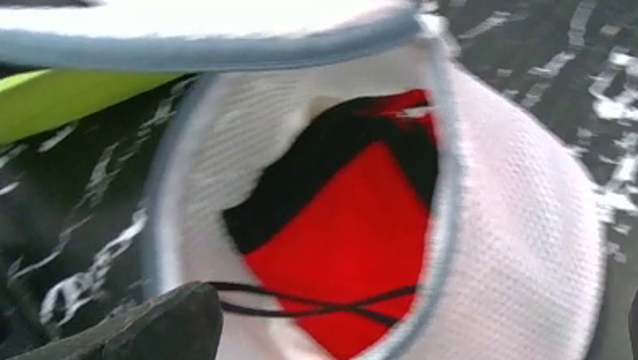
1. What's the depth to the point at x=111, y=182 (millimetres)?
495
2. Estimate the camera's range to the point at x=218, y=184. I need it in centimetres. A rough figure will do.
32
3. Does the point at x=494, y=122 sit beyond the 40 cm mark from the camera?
no
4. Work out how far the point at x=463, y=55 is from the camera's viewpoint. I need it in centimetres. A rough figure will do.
41
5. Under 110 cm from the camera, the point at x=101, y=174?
yes
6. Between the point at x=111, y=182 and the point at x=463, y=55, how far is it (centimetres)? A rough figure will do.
25
